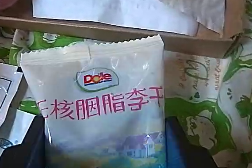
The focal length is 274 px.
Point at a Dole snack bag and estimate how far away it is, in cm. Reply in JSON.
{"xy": [104, 129], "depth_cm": 10.5}
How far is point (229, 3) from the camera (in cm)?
14.6
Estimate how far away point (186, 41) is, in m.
0.142
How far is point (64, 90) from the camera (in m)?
0.114
